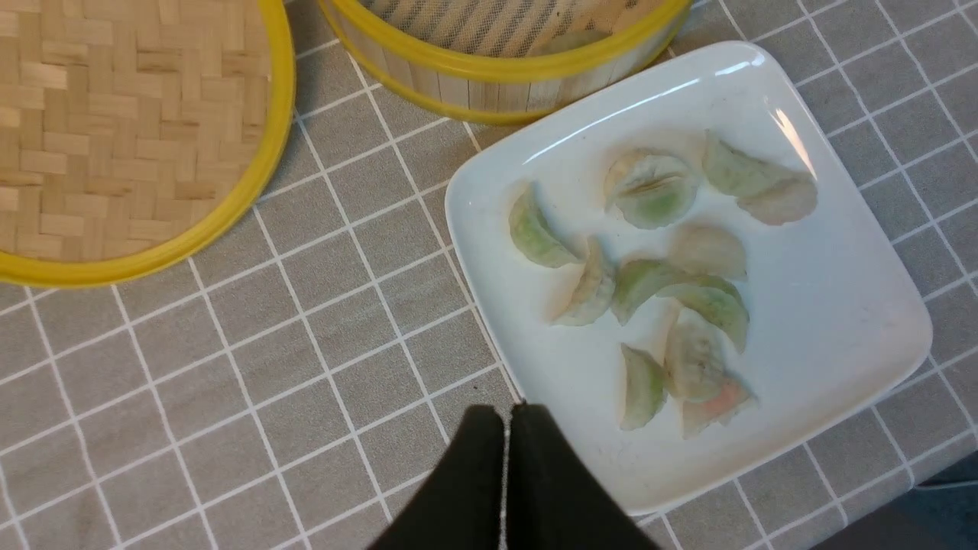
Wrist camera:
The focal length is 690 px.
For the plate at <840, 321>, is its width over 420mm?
no
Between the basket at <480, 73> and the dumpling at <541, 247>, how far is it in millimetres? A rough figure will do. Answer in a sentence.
The distance is about 103mm.
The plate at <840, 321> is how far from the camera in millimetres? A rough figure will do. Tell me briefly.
Maybe 413mm.
